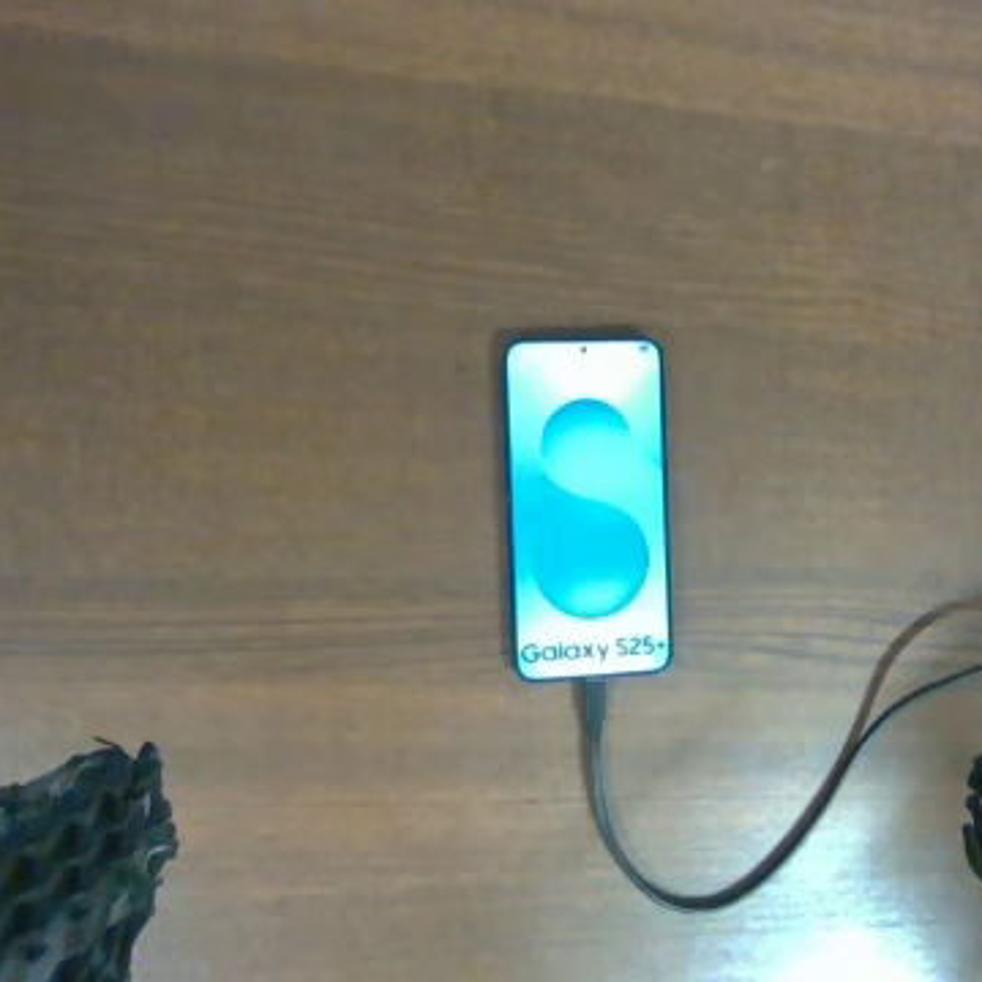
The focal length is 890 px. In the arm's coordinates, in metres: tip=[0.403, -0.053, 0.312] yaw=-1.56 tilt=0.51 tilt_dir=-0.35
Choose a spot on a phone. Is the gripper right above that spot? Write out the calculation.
Phone: at (590, 527)
Spot straight below the gripper: (452, 574)
Gap right in the picture ≈ 0.063 m
Gap up in the picture ≈ 0.023 m
Picture right, in the arm's axes = (cos(yaw), sin(yaw)) = (cos(-1.56), sin(-1.56)) = (0.011, -1.000)
Picture up, in the arm's axes = (-sin(yaw), cos(yaw)) = (1.000, 0.011)
Move = gap right × picture right + gap up × picture up = 0.063 × (0.011, -1.000) + 0.023 × (1.000, 0.011) = (0.024, -0.063) m
Goal = tip + move = (0.403, -0.053) + (0.024, -0.063) = (0.427, -0.116) m
Distance to move = √(0.024² + (-0.063)²) = 0.067 m
Lined up (within 0.02 m)? 0.067 ≥ 0.02, so no
